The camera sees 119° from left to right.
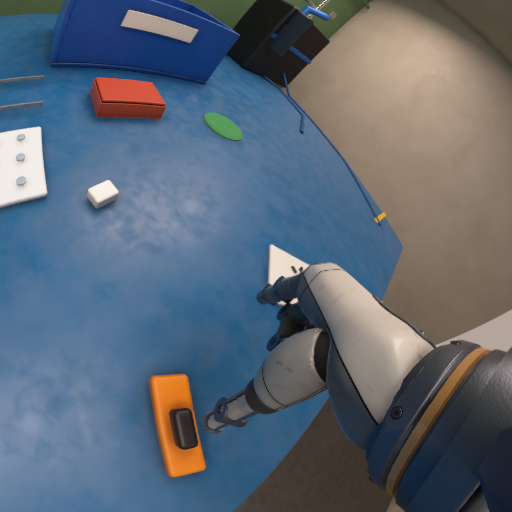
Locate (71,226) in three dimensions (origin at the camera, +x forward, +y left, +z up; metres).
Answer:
(0.252, 0.237, 0.038)

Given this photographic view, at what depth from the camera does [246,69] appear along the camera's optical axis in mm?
1147

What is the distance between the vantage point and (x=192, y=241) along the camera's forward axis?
36.6cm

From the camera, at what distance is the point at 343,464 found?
112.0 cm

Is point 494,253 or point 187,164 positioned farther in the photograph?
point 494,253

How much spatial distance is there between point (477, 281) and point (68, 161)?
2.76 meters

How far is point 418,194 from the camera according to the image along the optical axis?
6.080ft

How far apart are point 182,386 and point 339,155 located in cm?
137.1

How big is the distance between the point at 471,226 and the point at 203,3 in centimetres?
277.9

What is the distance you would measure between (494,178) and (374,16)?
195.8 cm

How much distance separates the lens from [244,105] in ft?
2.61

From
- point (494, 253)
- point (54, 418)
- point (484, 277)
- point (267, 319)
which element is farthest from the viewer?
point (484, 277)

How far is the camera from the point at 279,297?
7.15 inches

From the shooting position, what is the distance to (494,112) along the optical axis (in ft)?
3.69

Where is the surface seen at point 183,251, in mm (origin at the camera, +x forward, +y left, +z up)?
(347, 106, 7)

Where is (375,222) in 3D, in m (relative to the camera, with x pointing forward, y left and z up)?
(1.043, -0.556, 0.156)

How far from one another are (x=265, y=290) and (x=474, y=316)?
2687mm

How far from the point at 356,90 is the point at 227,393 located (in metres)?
2.62

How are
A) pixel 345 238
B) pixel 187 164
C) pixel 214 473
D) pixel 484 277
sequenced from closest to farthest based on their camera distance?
pixel 214 473 → pixel 187 164 → pixel 345 238 → pixel 484 277

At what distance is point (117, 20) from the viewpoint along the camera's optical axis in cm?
32.0

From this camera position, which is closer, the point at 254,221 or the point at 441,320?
the point at 254,221

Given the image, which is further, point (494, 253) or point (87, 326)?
point (494, 253)

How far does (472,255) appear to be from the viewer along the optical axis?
1635 millimetres
